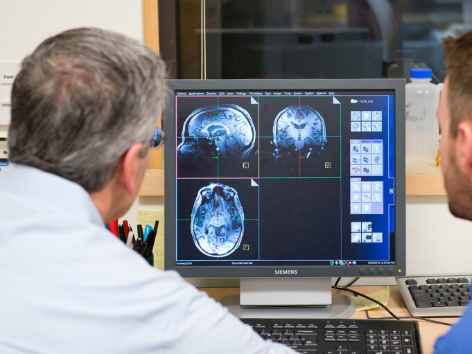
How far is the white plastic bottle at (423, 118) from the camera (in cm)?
186.8
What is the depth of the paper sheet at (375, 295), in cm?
171.8
